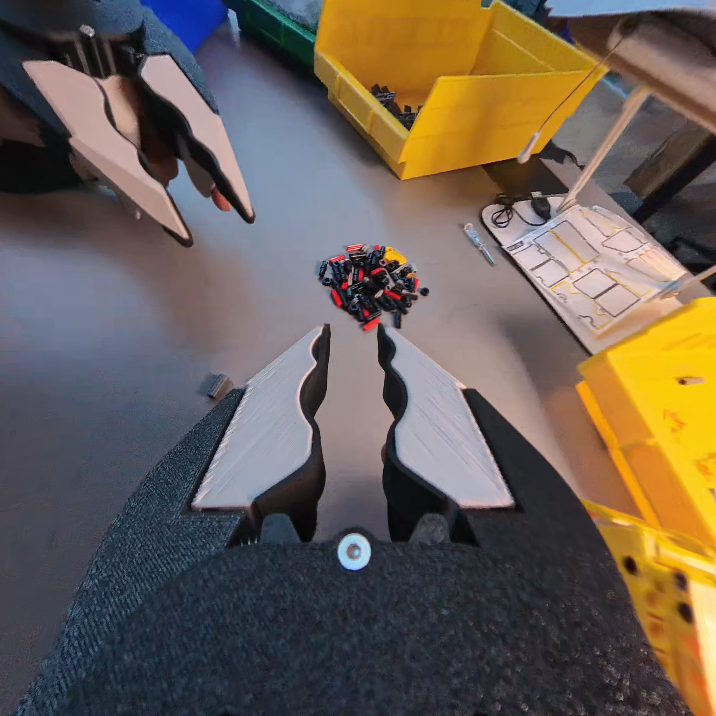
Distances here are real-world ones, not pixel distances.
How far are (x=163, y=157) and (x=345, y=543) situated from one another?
277 millimetres

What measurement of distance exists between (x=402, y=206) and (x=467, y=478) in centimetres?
33.3

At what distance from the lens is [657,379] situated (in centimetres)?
26.9

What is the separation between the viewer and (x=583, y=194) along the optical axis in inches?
16.62

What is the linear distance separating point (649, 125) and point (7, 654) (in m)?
4.086

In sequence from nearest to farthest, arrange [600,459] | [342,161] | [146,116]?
1. [146,116]
2. [600,459]
3. [342,161]

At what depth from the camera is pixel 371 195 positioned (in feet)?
1.101

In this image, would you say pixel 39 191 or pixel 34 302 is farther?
pixel 39 191

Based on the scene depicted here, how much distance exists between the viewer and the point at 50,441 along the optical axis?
0.172 m

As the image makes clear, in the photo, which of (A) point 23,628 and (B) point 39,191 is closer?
(A) point 23,628

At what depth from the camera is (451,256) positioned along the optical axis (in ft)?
1.020

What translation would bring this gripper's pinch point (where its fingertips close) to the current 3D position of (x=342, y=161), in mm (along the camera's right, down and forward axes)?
(-18, -218, 203)

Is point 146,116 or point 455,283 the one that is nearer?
point 146,116

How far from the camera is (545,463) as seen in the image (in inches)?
2.82

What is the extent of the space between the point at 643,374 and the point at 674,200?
2.723 meters

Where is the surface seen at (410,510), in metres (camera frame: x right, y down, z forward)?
(0.013, 0.037, 0.073)

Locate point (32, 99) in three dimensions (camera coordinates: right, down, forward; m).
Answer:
(-0.153, -0.121, 0.141)

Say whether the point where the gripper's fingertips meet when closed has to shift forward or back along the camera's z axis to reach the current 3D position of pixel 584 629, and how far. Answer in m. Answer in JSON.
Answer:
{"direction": "back", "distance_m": 0.109}

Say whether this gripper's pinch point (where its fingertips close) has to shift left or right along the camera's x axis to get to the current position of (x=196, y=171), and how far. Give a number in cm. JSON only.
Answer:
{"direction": "left", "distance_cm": 11.1}

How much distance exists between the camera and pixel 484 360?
25.5 centimetres

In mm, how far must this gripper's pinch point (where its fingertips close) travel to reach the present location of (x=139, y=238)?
224

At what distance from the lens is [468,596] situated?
0.046 meters

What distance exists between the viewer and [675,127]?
2.505 metres

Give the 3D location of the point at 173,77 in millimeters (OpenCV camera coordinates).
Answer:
(-107, -163, 175)

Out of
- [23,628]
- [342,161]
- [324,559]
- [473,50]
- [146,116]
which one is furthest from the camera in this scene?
[473,50]

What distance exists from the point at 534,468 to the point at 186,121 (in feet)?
0.780
